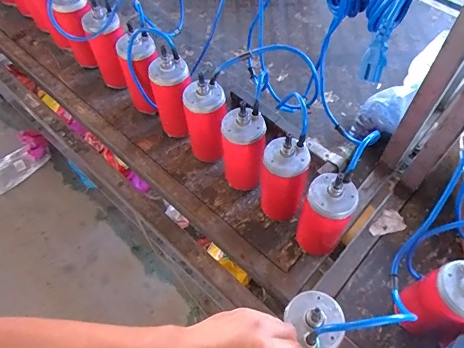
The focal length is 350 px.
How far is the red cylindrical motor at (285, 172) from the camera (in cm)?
62.3
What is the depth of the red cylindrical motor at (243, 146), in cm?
65.8
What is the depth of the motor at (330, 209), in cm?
59.1
